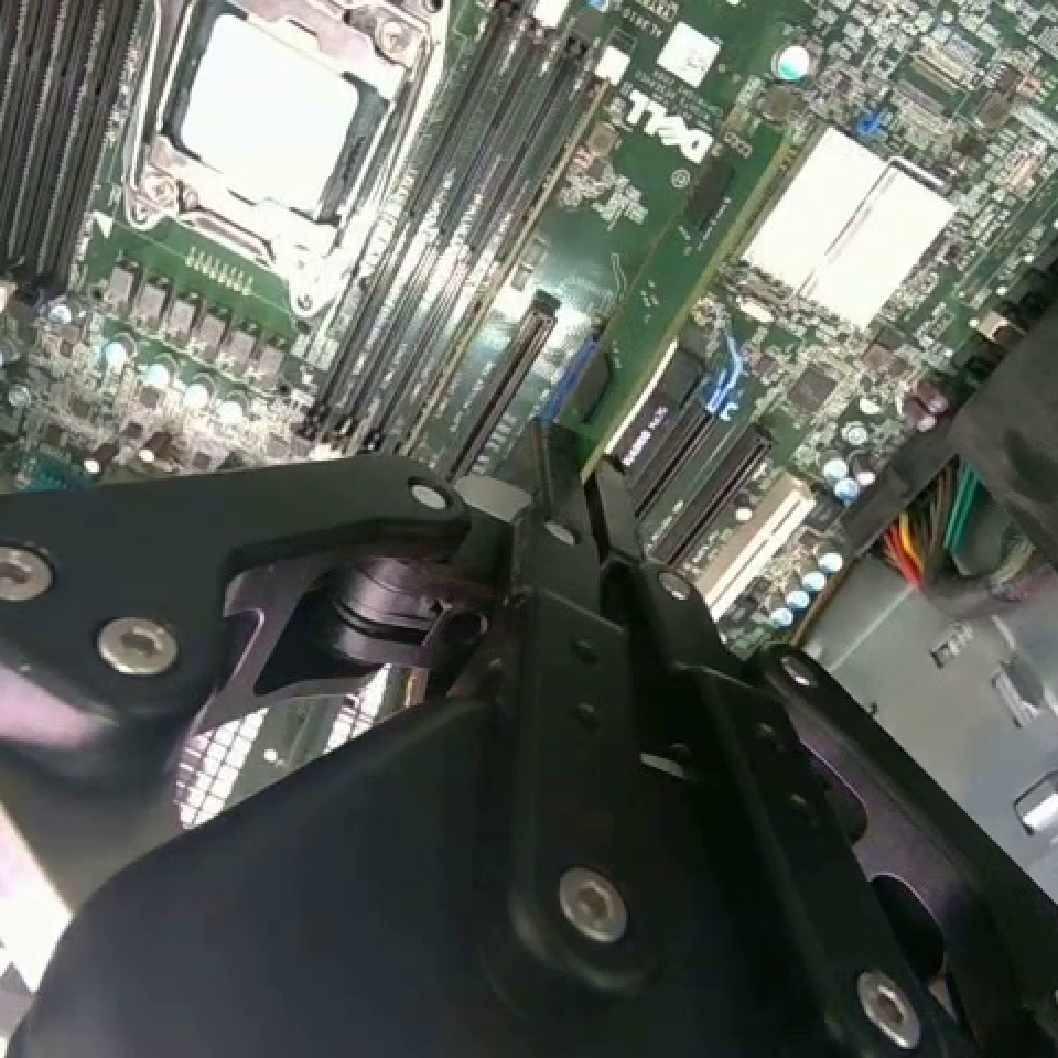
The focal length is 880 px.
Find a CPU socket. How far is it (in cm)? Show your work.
Pixel: (289, 109)
Opposite edges: (167, 76), (391, 174)
Apparent size = sqrt((391 - 167)**2 + (174 - 76)**2) = 244 px
Real size ~ 6.8 cm
Depth = focal length * real size / apparent size = 880 * 6.8 / 244 = 24.5 cm
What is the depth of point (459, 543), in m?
0.13
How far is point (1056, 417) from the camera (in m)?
0.21
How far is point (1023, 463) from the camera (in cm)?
21.9
